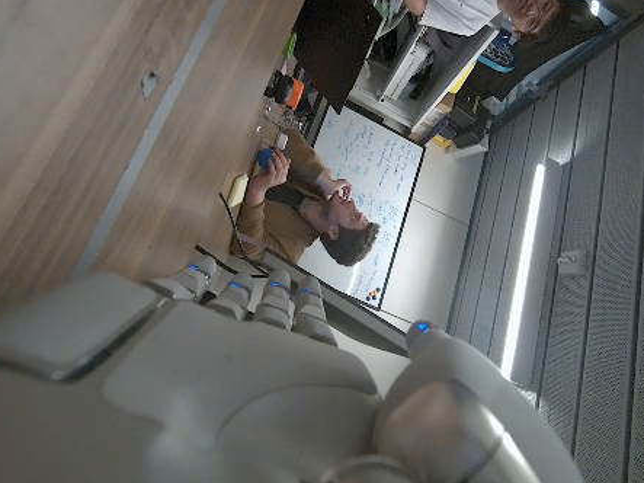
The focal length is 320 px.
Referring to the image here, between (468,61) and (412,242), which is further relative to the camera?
(412,242)

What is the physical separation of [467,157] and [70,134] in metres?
2.90

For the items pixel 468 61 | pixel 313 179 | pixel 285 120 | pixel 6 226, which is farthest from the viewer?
pixel 468 61

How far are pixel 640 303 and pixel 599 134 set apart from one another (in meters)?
0.91

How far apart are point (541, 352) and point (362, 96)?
1864 mm

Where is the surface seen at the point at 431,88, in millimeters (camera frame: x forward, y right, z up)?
(2246, 771, 998)

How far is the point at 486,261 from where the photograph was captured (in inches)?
86.70

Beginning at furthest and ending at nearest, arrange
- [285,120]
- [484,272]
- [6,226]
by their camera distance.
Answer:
[484,272] > [285,120] > [6,226]

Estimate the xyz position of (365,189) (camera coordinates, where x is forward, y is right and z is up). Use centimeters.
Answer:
(216.7, 29.8, 32.2)

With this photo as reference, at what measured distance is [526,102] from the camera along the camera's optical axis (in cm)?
234.9

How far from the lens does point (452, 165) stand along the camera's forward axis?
8.587 feet

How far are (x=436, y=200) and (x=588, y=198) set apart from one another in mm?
1037

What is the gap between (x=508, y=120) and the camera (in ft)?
8.33

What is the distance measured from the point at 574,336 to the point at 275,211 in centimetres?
145.2

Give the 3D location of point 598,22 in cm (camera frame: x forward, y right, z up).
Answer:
(175.1, 154.8, 113.2)

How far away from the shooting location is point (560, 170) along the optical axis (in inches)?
71.78

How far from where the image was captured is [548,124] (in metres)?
2.09

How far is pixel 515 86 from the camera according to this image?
2.38 metres

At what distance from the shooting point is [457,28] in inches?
60.56

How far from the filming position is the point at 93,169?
18.6cm

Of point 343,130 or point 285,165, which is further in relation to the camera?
point 343,130

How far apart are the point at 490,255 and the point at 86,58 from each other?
2.40 m

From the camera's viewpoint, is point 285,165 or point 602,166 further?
point 602,166
